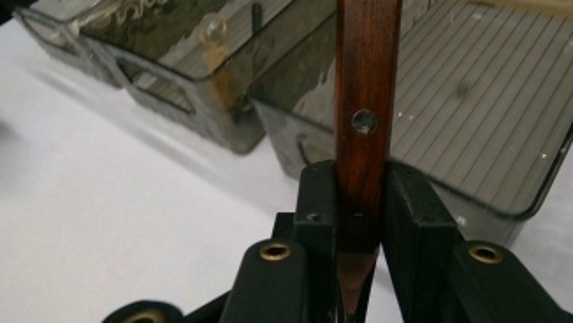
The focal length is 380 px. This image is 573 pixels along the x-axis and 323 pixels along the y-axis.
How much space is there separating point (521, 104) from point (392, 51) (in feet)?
0.738

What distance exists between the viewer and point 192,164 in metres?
0.300

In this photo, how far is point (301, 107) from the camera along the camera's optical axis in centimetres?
25.8

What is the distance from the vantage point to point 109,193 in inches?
11.99

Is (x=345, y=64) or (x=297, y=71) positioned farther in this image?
(x=297, y=71)

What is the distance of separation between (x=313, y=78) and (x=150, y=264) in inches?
6.41

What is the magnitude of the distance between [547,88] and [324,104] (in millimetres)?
160

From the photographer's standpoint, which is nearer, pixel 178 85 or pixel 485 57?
pixel 178 85

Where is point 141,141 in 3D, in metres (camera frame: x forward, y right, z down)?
(0.332, -0.121, -0.017)

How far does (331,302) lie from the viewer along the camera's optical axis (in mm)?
76

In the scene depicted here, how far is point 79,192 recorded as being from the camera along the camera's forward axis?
314mm

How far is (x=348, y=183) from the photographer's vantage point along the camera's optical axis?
9.1 centimetres

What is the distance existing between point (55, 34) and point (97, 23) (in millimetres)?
73

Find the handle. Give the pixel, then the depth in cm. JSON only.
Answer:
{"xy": [368, 85], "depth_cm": 8.2}

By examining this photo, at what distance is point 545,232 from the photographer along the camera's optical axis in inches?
7.84

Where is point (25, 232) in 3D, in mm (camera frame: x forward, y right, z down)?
(303, -196, 54)

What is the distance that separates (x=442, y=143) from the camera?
0.824 feet

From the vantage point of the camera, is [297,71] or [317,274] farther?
[297,71]
